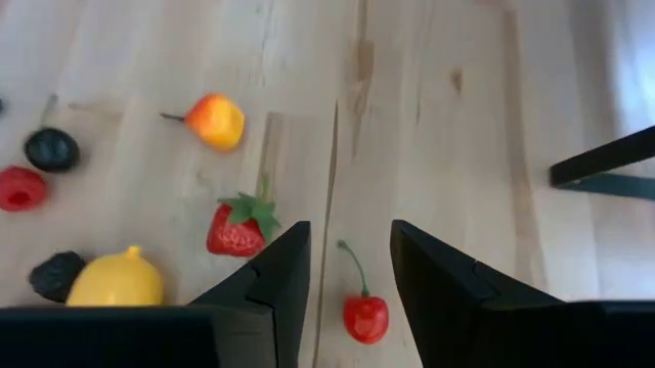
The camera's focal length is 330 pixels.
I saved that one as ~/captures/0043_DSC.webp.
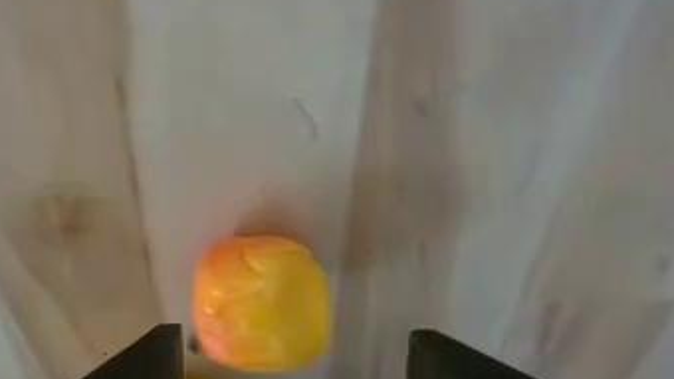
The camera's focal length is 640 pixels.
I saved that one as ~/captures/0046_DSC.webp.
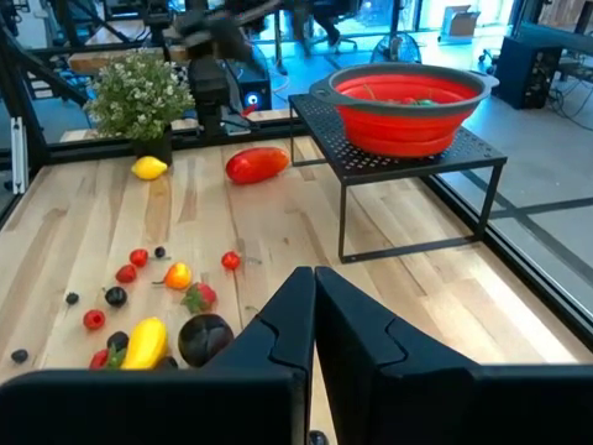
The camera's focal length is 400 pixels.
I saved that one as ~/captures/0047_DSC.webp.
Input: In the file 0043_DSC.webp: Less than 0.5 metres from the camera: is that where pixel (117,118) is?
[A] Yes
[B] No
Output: [A]
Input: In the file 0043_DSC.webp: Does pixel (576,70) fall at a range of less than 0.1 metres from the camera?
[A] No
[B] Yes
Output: [A]
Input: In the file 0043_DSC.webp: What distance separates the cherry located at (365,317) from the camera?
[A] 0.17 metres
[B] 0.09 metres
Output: [A]
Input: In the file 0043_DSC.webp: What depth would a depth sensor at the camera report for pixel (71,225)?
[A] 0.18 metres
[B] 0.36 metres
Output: [A]
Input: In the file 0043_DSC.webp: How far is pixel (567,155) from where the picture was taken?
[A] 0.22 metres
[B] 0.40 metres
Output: [A]
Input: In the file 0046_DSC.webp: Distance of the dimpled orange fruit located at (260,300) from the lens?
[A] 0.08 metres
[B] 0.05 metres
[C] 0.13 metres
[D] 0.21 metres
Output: [C]
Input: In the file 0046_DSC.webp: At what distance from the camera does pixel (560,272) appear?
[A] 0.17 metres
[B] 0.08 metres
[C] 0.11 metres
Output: [A]
